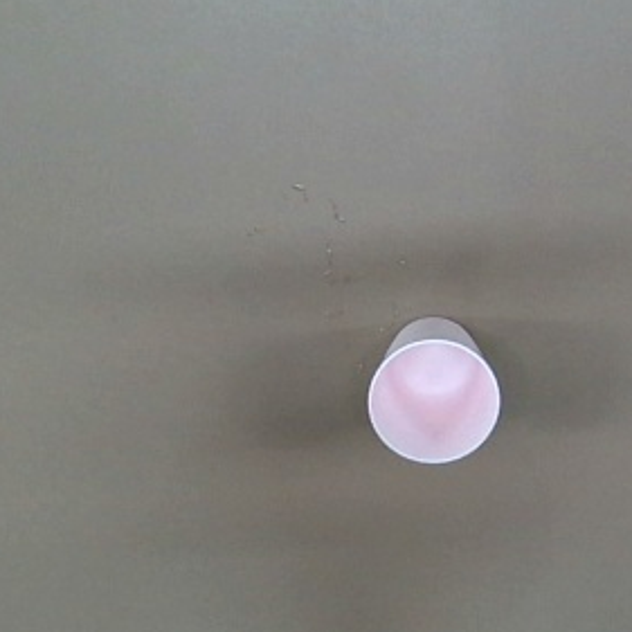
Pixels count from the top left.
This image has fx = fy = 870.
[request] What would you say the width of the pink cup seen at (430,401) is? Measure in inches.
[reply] 3.1
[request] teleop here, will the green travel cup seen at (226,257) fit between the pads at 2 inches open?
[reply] not found
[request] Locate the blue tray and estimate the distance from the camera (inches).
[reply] not found
